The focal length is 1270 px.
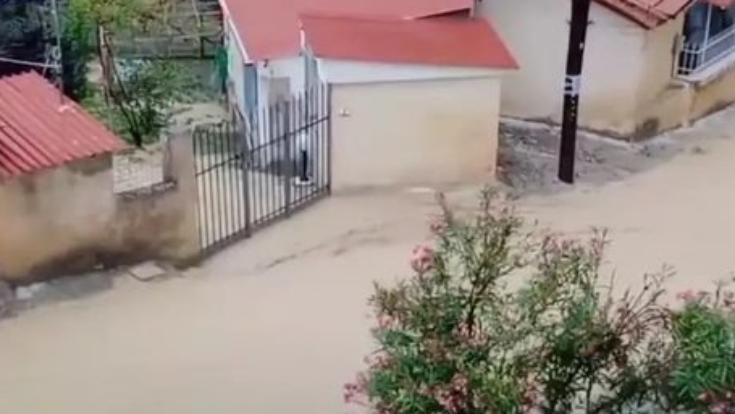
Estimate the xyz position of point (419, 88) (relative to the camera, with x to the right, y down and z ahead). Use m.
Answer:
(0.55, -1.26, 13.47)

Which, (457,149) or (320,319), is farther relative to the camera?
(457,149)

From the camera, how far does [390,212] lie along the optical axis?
43.8 ft

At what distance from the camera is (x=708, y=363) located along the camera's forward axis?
23.7 ft

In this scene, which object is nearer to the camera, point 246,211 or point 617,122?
point 246,211

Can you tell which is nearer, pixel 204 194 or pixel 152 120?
pixel 204 194

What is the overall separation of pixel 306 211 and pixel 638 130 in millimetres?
5038

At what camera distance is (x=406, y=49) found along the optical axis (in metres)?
13.4

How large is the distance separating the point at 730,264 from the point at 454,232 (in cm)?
523

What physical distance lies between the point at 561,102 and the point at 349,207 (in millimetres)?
3975

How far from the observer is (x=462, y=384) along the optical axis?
688 cm

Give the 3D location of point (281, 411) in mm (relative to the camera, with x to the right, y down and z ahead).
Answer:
(-626, 1505, 9467)

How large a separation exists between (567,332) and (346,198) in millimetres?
6533

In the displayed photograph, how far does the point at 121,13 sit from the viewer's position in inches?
713

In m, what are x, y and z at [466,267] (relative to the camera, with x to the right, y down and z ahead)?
(0.58, 0.36, 7.49)

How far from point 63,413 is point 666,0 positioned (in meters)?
9.42

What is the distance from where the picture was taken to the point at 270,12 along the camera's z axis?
15.3 m

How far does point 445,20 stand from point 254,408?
21.1 feet

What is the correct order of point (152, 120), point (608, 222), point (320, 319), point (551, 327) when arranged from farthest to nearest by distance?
1. point (152, 120)
2. point (608, 222)
3. point (320, 319)
4. point (551, 327)

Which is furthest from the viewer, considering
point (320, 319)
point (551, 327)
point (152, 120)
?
point (152, 120)

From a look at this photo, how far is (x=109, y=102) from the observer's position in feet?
53.9

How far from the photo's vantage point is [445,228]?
26.2ft

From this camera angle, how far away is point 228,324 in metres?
10.8
